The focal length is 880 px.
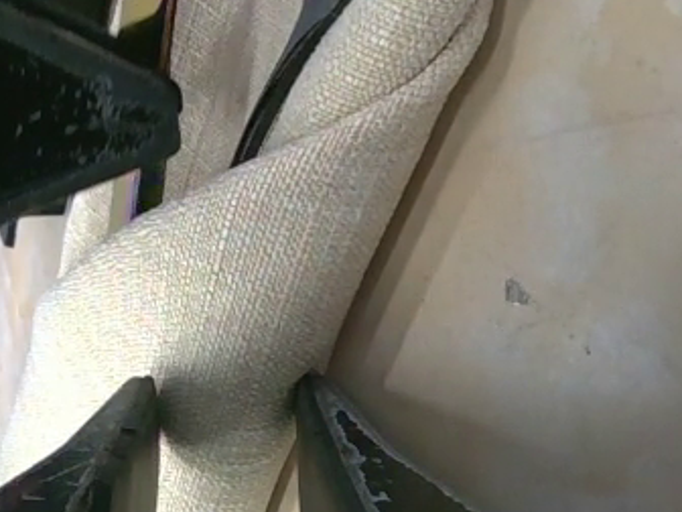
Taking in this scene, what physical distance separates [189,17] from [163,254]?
51mm

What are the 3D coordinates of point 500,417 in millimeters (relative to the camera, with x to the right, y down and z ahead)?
(20, 21, 115)

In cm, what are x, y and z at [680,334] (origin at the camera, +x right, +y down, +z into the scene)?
(3.5, 0.8, 9.4)

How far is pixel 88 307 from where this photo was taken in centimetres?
16.2

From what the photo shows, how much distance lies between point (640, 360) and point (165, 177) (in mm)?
105

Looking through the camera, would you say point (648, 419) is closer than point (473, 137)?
Yes

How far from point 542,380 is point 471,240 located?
22 mm

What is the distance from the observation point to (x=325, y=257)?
12.8 centimetres

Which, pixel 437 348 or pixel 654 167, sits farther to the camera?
pixel 437 348

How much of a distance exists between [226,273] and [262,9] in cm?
4.9

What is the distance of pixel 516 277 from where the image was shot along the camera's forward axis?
0.373 feet

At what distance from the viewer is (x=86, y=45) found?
0.13 m

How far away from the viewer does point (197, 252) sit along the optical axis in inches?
5.27

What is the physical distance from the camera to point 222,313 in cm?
13.4

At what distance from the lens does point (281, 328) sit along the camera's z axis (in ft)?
0.44

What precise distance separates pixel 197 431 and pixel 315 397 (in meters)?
0.03

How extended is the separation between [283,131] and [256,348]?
0.110ft

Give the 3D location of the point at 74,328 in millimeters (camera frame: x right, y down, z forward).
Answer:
(-53, 14, 168)

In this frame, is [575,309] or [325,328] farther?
[325,328]

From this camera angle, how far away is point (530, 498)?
0.363 ft

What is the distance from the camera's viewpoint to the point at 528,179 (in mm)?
112
